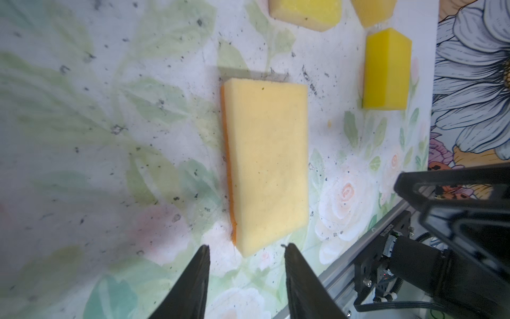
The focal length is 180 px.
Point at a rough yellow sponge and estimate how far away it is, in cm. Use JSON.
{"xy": [264, 110], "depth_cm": 12.6}
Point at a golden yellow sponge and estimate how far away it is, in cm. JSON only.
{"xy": [374, 11], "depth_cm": 20.2}
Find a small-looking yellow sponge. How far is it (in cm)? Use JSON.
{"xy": [317, 15], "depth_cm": 15.0}
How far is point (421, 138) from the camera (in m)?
0.382
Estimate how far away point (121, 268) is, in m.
0.105
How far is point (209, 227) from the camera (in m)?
0.134
